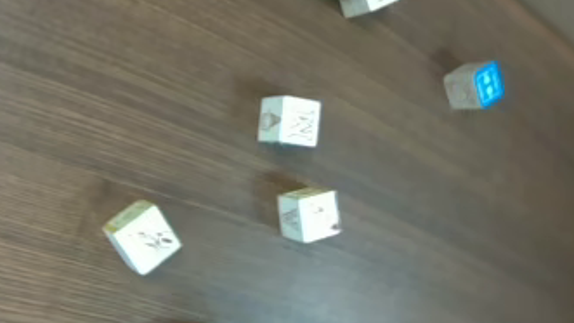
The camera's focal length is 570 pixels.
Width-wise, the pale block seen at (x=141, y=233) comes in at 3 cm.
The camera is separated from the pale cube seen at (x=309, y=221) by 38 cm.
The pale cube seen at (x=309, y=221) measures 4 cm across.
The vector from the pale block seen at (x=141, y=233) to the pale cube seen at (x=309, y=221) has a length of 12 cm.
